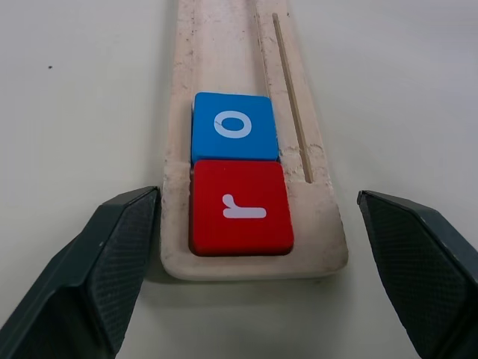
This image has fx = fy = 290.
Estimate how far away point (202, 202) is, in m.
0.09
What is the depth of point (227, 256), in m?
0.09
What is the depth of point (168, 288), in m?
0.10
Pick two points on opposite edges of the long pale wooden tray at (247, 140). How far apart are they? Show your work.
Physical size ≈ 5.9 cm
Opposite edges: (168, 140), (321, 140)
Apparent size = 321 − 168 = 153 px
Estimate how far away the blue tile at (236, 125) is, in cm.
10.3
